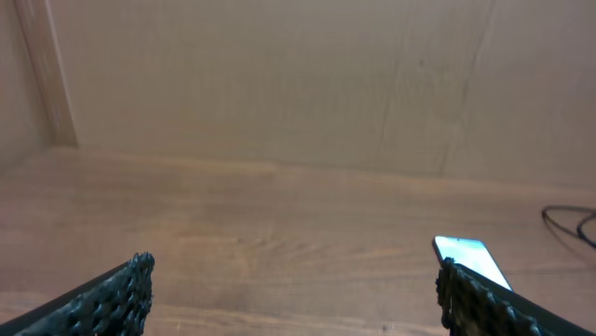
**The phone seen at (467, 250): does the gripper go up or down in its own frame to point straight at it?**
down

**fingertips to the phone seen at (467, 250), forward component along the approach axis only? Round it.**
0.27 m

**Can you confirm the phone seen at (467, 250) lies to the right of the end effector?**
yes

